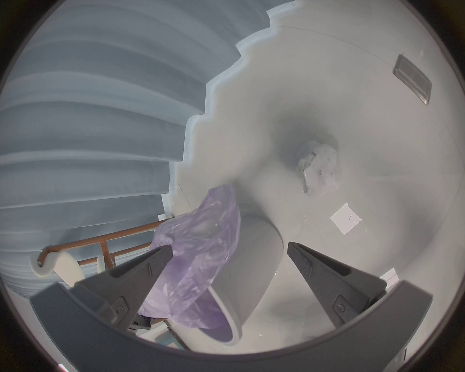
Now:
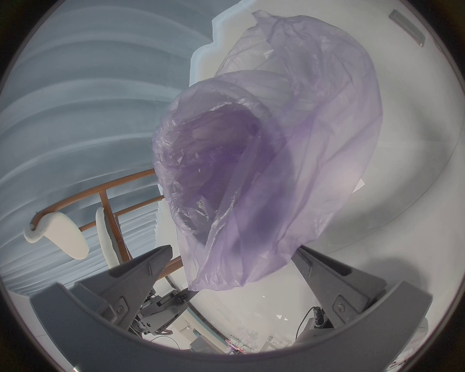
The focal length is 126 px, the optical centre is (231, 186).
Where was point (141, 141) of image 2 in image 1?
[139, 195]
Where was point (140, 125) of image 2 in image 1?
[138, 186]
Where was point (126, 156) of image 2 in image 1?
[125, 208]
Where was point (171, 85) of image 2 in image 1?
[165, 155]
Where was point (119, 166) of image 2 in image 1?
[118, 217]
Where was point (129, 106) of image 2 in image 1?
[128, 169]
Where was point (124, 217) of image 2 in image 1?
[120, 254]
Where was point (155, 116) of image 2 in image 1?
[152, 177]
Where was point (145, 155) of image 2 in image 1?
[142, 208]
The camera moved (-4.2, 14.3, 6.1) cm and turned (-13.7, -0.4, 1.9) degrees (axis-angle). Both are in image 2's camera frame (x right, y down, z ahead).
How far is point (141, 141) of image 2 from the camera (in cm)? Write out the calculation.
Match in image 1: (139, 195)
Lens distortion: too large to triangulate
Depth ≈ 49.2 cm
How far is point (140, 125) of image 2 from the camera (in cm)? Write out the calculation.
Match in image 1: (138, 186)
Lens distortion: too large to triangulate
Depth ≈ 40.0 cm
